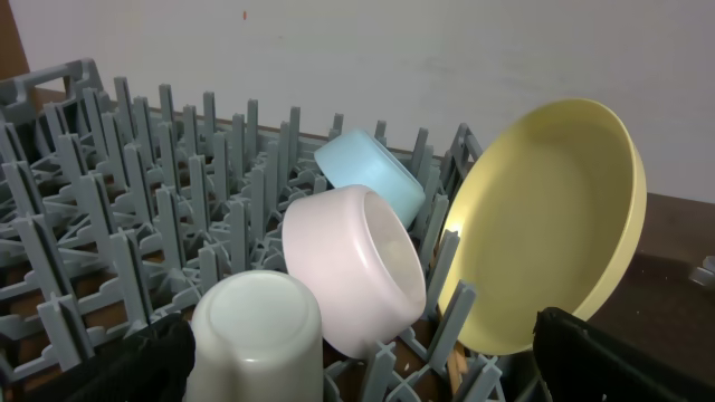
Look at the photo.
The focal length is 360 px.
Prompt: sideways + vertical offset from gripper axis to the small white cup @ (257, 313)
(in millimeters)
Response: left 46 millimeters, then down 47 millimeters

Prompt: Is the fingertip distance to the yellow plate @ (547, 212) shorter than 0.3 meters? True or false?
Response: true

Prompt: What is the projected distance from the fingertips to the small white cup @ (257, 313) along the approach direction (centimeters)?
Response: 5.6 centimeters

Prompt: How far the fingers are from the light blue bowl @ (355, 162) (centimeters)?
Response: 22.3 centimeters

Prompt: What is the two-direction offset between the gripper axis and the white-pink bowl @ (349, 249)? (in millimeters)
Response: left 6 millimeters, then down 44 millimeters

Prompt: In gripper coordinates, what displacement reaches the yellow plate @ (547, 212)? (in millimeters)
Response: right 134 millimeters, then down 48 millimeters, then forward 157 millimeters

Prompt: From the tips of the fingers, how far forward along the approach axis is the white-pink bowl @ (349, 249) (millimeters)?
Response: 104 millimeters

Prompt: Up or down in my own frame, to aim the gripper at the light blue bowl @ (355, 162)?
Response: down

